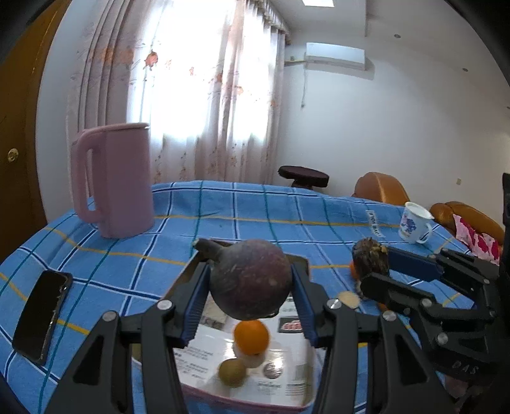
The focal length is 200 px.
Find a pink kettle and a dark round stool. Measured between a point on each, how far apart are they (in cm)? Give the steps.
Pink kettle: pixel (123, 213), depth ~ 30.5 cm
Dark round stool: pixel (305, 177), depth ~ 204.3 cm
Gap in the image plane ~ 95.2 cm
Depth gap = 204.3 - 30.5 = 173.8 cm
Distance = sqrt(gap in the image plane**2 + depth gap**2) = sqrt(95.2**2 + 173.8**2) = 198.2 cm
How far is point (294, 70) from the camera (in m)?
2.066
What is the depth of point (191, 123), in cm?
117.2
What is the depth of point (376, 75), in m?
1.614
